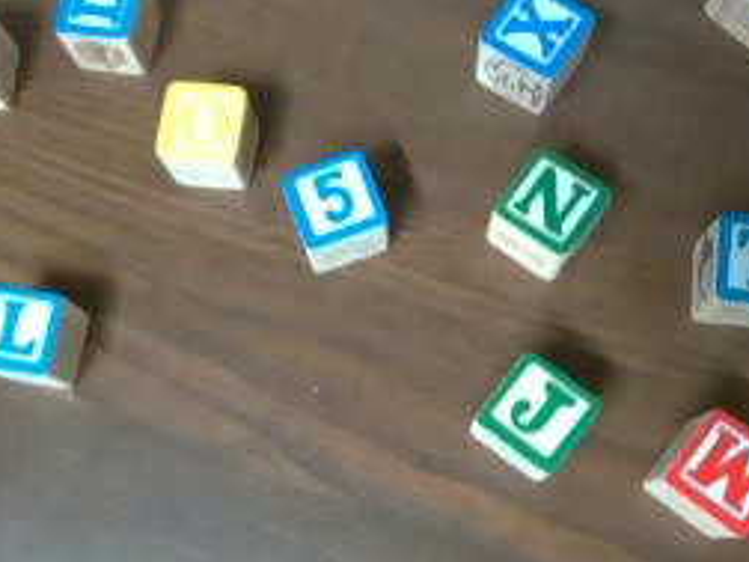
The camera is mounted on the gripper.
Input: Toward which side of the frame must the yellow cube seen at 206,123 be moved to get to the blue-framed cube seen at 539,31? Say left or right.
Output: right
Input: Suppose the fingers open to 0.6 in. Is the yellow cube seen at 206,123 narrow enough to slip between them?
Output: no
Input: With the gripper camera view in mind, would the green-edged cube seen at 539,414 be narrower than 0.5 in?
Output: no
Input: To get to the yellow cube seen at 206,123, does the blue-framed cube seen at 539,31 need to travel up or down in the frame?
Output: down
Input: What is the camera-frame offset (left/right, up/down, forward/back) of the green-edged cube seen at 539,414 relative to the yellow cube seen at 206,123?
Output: 4.3 in right / 4.1 in down / 1.5 in back
